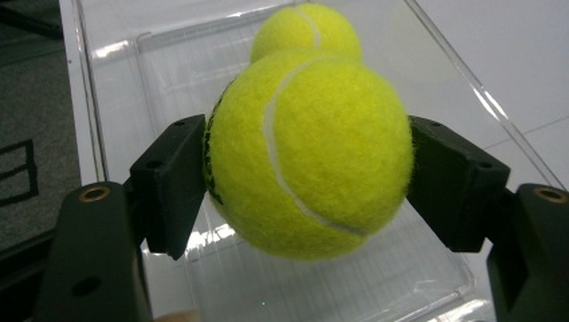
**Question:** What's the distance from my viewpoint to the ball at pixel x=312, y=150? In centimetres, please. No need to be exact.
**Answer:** 8 cm

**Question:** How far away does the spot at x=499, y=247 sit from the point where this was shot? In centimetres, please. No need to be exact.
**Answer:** 7 cm

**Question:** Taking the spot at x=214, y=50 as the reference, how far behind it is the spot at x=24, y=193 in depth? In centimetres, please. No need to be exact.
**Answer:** 62 cm

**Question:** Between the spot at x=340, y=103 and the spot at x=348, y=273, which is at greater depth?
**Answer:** the spot at x=348, y=273

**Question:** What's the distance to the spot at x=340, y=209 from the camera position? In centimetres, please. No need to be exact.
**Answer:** 8 cm

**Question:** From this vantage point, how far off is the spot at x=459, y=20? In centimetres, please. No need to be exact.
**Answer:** 25 cm

